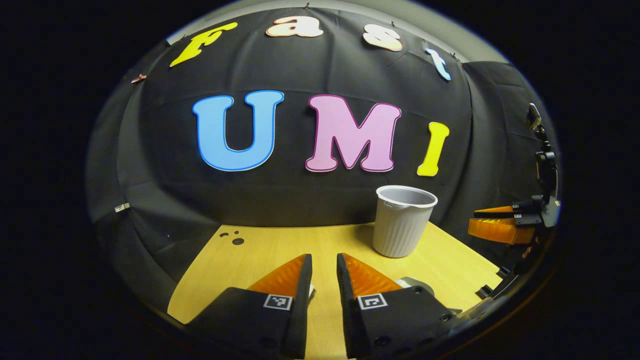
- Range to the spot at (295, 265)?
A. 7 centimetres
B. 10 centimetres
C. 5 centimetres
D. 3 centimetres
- B.
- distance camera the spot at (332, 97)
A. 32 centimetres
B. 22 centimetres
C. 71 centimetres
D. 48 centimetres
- A.
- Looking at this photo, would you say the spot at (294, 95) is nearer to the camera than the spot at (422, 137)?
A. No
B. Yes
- B.
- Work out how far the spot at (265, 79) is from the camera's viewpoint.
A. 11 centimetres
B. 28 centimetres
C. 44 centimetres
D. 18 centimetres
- B.
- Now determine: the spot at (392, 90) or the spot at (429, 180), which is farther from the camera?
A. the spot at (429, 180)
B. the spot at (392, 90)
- A.
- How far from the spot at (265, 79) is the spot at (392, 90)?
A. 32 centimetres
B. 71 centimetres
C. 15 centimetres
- A.
